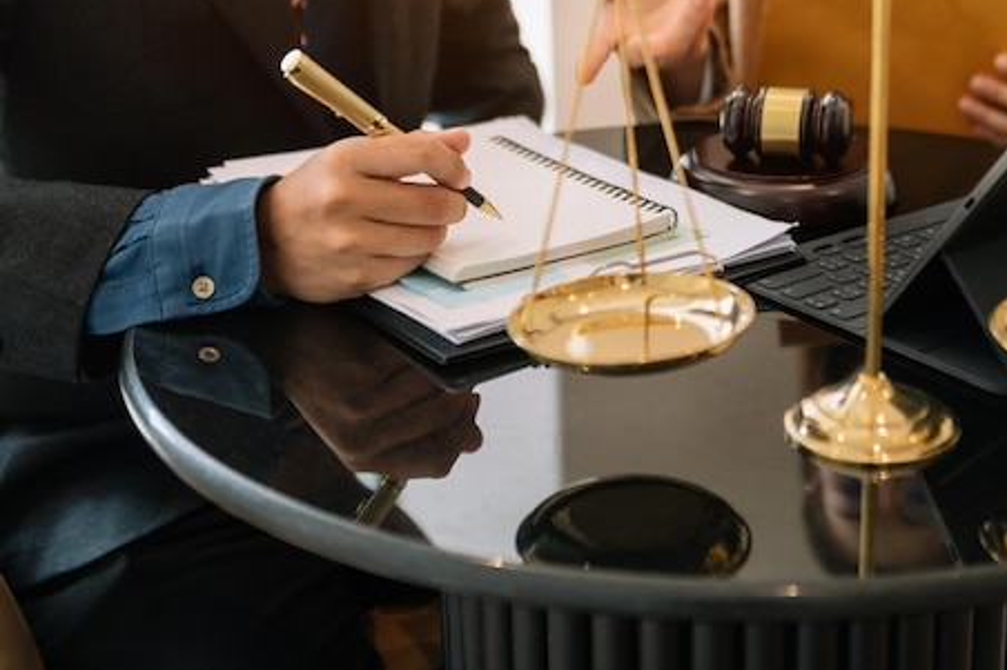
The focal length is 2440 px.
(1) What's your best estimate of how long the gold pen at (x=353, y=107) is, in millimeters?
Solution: 141 mm
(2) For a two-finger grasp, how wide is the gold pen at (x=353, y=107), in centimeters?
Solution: 1.4 cm
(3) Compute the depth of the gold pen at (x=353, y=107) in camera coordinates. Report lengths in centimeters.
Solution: 128.2 cm
